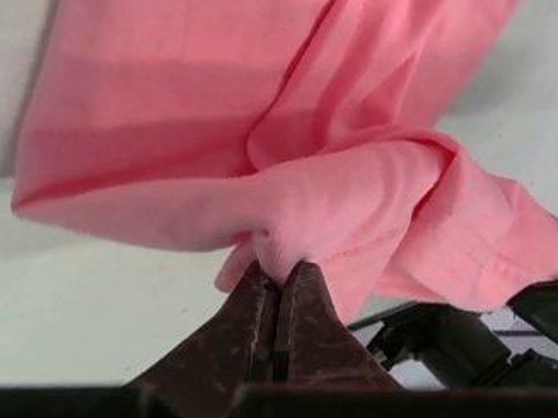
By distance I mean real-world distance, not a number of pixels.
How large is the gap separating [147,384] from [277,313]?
0.04 metres

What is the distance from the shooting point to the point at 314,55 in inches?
8.70

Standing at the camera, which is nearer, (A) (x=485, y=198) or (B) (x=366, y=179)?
(B) (x=366, y=179)

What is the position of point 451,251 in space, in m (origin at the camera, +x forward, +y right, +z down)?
(0.207, 0.054, 0.013)

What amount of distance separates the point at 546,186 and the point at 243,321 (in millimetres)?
467

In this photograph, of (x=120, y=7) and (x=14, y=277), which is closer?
(x=120, y=7)

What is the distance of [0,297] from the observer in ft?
0.72

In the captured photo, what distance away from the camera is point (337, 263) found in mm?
165

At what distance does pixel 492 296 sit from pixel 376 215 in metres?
0.09

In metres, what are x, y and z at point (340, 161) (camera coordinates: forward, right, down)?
(0.174, 0.016, -0.012)

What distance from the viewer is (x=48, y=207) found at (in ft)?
0.63

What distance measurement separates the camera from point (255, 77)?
8.50 inches

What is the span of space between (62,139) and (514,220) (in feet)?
0.47

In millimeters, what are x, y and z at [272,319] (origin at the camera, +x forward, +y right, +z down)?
(109, -1, 18)

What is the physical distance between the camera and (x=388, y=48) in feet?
0.78

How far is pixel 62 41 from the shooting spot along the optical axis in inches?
6.50

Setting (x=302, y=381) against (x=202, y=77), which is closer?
(x=302, y=381)

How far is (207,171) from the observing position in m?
0.23

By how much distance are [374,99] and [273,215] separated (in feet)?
0.40

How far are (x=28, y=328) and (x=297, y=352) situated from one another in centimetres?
17.5

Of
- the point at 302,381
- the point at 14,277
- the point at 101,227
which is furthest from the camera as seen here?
the point at 14,277

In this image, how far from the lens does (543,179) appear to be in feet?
1.65

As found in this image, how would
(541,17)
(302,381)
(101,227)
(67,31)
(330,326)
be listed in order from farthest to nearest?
(541,17) → (101,227) → (67,31) → (330,326) → (302,381)
